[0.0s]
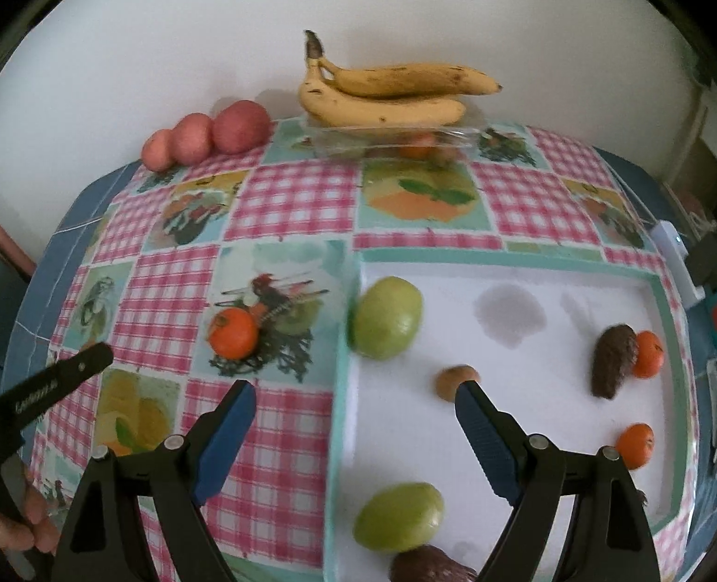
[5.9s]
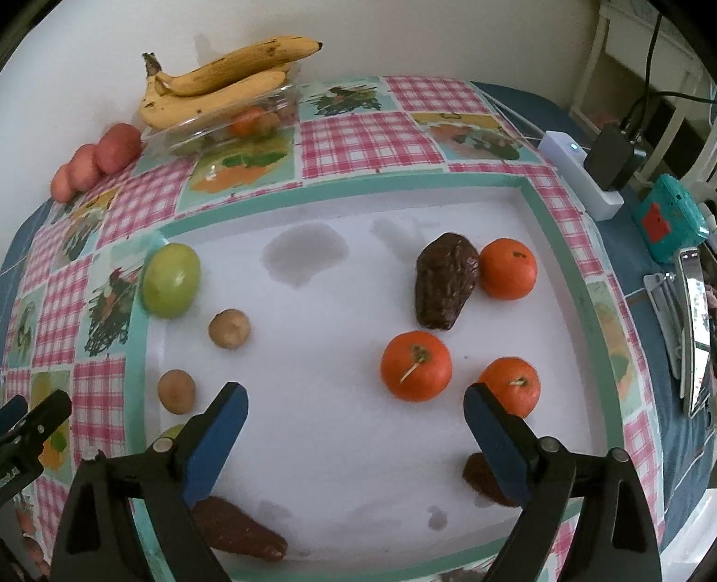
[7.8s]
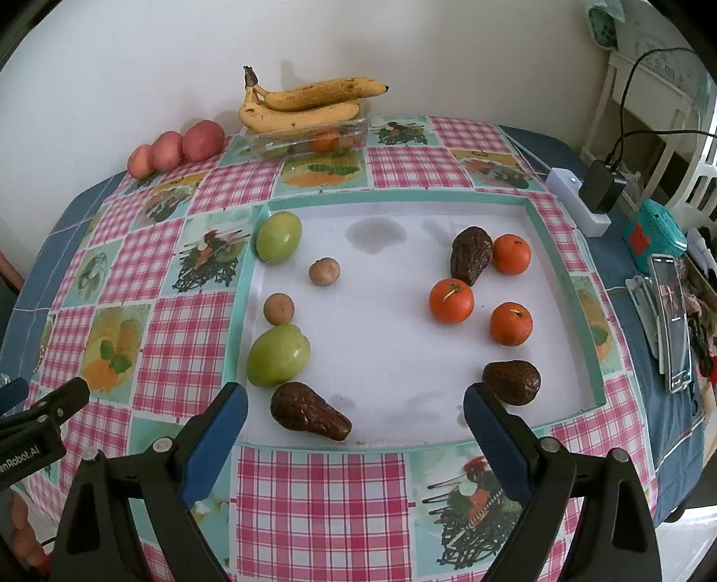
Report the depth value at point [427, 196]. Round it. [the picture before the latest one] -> About 8 inches
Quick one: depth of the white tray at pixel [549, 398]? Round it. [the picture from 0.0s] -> About 6 inches
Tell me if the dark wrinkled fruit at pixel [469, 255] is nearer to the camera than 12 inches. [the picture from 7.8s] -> Yes
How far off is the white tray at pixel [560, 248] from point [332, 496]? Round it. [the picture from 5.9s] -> About 8 inches
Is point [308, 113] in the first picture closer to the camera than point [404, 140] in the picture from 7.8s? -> Yes
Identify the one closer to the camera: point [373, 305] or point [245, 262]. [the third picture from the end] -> Point [373, 305]
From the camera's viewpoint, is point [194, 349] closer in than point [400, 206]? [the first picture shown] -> Yes
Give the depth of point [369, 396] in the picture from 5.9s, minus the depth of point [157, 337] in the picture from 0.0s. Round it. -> -2 inches
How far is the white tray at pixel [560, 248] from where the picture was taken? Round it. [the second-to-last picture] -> About 6 inches
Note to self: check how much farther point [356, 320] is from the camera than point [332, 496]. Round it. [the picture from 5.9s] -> About 2 inches
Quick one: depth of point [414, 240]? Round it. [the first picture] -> About 9 inches
